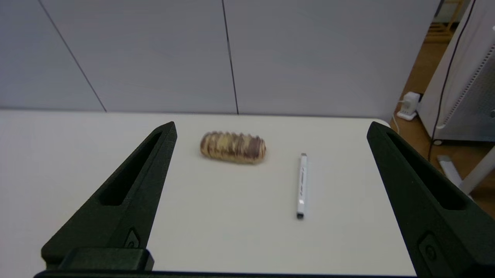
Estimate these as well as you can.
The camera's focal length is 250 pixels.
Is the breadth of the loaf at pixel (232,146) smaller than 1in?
no
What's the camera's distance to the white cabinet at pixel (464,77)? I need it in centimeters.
About 127.4cm.
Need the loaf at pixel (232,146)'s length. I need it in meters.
Probably 0.152m.
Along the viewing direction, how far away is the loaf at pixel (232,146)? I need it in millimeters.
About 561mm from the camera.
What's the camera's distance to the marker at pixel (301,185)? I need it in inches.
20.5in.
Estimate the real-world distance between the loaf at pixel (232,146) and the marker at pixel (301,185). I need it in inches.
Around 6.7in, point to point.
